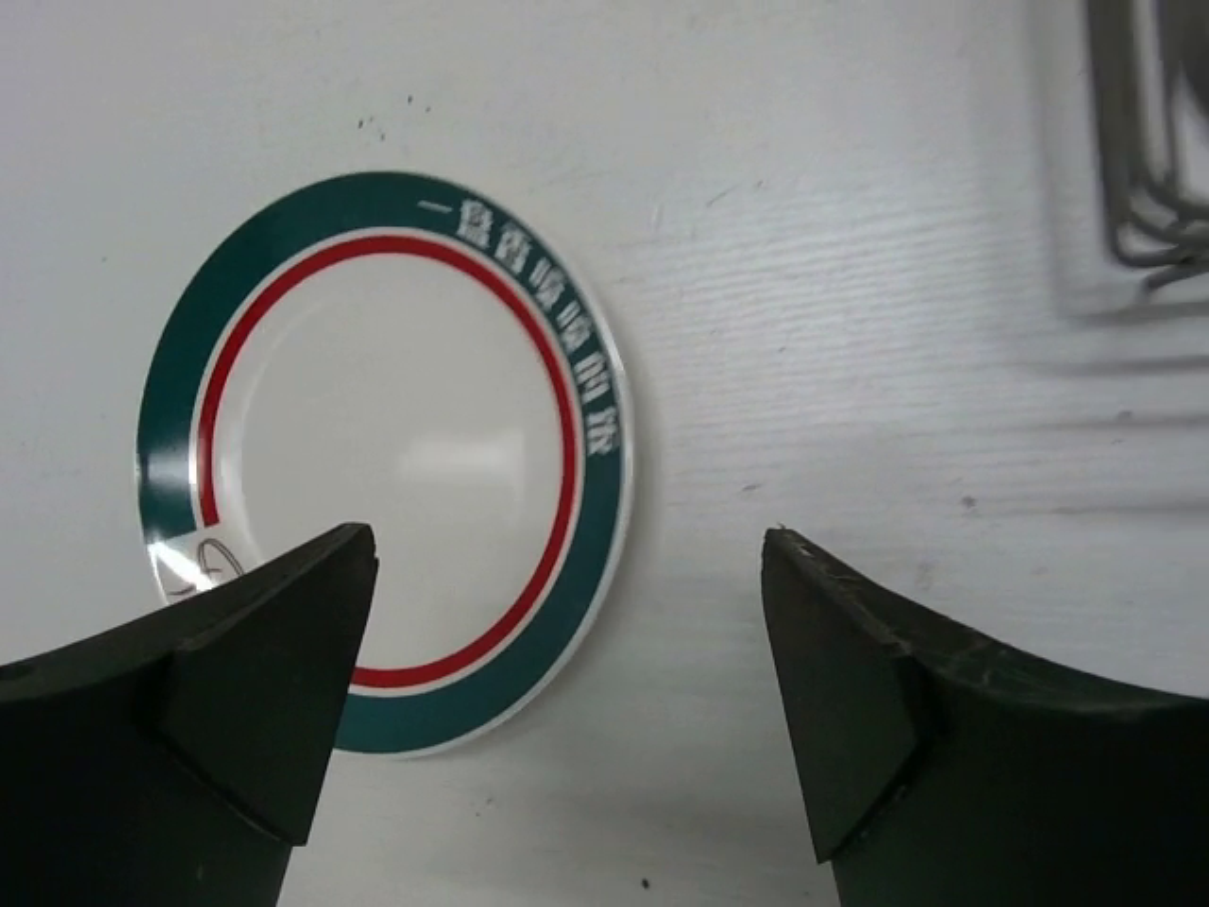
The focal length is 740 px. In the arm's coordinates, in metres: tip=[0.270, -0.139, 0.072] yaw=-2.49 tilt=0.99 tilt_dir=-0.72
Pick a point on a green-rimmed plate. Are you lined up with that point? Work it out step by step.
Green-rimmed plate: pixel (390, 446)
Spot straight below the gripper: (630, 536)
Offset right in the image ≈ -0.083 m
Offset up in the image ≈ 0.028 m
Image right, in the arm's axes = (cos(yaw), sin(yaw)) = (cos(-2.49), sin(-2.49)) = (-0.795, -0.606)
Image up, in the arm's axes = (-sin(yaw), cos(yaw)) = (0.606, -0.795)
Move = offset right × image right + offset up × image up = -0.083 × (-0.795, -0.606) + 0.028 × (0.606, -0.795) = (0.083, 0.028) m
Target = tip + move = (0.270, -0.139) + (0.083, 0.028) = (0.353, -0.111) m
Length of the move = √(0.083² + 0.028²) = 0.088 m
Lined up (within 0.02 m)? 0.088 ≥ 0.02, so no
